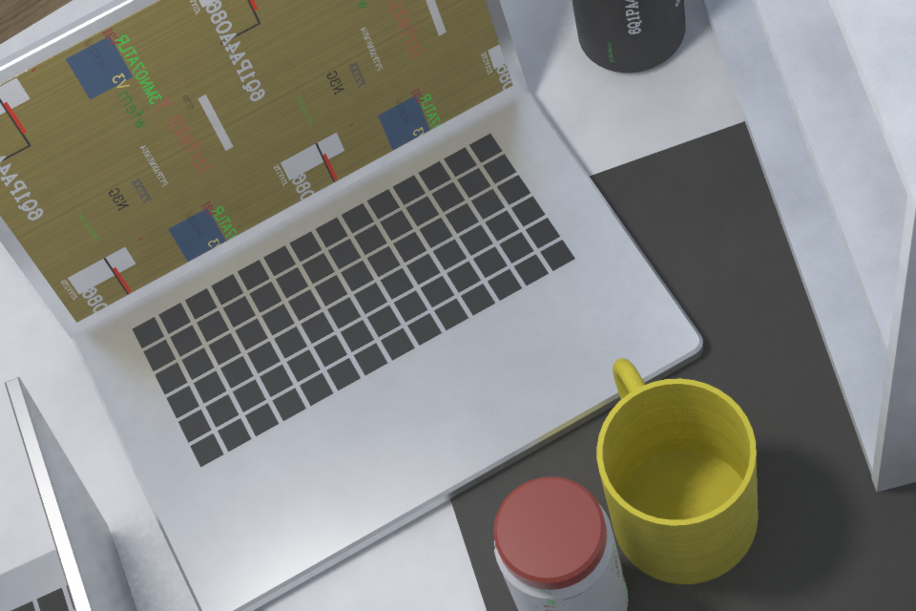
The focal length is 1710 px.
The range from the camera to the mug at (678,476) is 99 centimetres.
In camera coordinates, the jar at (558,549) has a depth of 86 centimetres.
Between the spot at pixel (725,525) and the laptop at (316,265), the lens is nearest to the spot at pixel (725,525).
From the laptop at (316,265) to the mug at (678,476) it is 27 centimetres.
